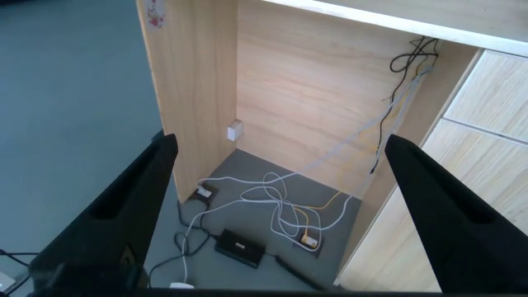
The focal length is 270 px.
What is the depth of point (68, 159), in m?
1.443
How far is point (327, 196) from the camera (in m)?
1.356
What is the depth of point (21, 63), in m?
2.084
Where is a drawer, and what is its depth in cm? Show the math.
Location: (488, 106)
Edge pixels: (485, 129), (507, 55)
Apparent size = sqrt((507 - 485)^2 + (129 - 55)^2) = 77 px
Real size: about 13.7 cm
Distance = focal length * real size / apparent size = 270 * 13.7 / 77 = 48.0 cm
